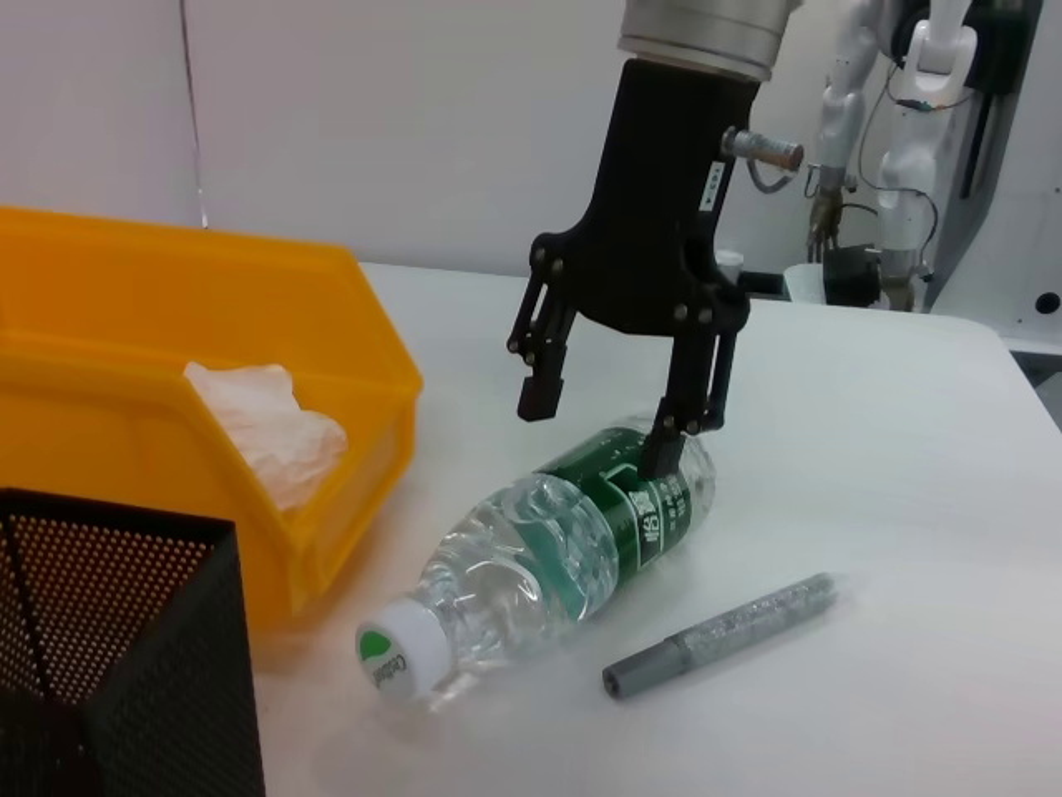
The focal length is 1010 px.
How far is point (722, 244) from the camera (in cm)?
258.4
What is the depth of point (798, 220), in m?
2.52
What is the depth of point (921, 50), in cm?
170.5
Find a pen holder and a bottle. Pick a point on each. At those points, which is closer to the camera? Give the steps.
Pen holder: pixel (126, 689), depth ~ 22.6 cm
Bottle: pixel (543, 552), depth ~ 37.1 cm
Comparison: 22.6 < 37.1
Closer to the camera: pen holder
